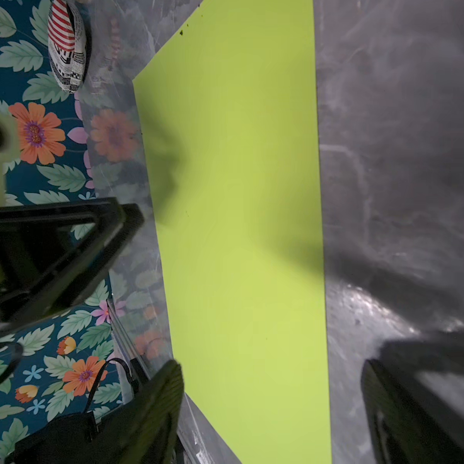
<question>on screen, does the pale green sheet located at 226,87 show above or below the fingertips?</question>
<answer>above</answer>
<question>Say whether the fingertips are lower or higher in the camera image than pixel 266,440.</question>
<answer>higher</answer>
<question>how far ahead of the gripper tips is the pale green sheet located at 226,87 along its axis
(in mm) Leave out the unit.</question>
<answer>89</answer>
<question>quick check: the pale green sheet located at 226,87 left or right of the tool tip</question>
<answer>left</answer>
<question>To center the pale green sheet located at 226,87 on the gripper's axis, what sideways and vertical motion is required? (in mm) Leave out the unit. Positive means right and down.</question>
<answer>(-22, -88)</answer>
